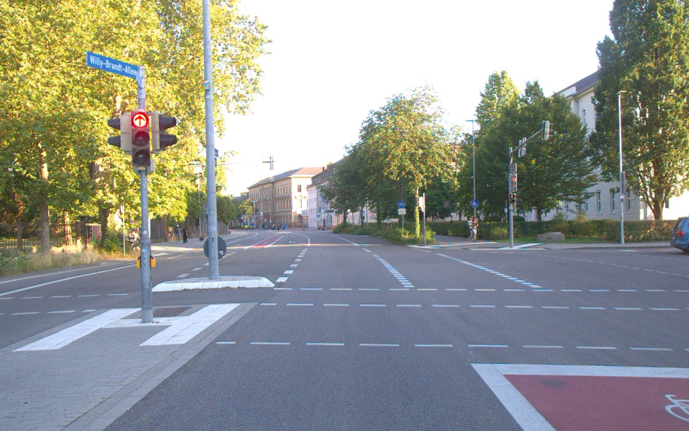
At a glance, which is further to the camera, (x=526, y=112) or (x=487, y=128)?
(x=487, y=128)

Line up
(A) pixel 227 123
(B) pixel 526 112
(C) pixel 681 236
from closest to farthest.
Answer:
(C) pixel 681 236 < (A) pixel 227 123 < (B) pixel 526 112

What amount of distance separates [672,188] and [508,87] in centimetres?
1718

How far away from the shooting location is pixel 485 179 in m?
46.6

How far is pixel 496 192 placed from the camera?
47115 mm

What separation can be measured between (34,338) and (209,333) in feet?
9.10

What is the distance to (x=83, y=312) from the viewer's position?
468 inches

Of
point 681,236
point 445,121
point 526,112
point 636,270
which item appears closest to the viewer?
point 636,270

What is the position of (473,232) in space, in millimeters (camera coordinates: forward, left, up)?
(44514, -9202, -1120)

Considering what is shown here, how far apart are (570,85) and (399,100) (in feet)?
74.9

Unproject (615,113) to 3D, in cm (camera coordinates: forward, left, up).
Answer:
(4142, -1798, 644)

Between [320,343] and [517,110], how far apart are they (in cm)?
4425

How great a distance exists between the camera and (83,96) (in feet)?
91.9

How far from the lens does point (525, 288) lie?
1520 centimetres

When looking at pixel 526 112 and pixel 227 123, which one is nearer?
pixel 227 123

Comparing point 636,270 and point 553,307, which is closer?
point 553,307

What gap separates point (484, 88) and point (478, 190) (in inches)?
509

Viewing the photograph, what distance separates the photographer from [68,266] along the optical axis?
26753mm

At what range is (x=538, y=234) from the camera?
41.8 m

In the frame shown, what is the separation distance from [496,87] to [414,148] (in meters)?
16.8

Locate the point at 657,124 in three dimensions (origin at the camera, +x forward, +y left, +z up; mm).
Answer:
(42050, -21121, 5821)

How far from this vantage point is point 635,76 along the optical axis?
39.0m

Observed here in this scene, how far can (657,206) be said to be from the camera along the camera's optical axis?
42.0 metres
